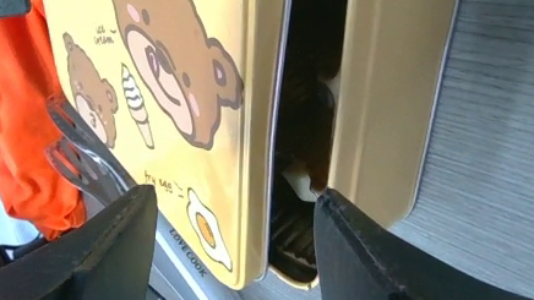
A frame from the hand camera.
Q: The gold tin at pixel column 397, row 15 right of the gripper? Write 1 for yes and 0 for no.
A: 1
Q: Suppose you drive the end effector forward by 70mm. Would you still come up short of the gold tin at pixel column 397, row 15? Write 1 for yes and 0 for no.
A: 0
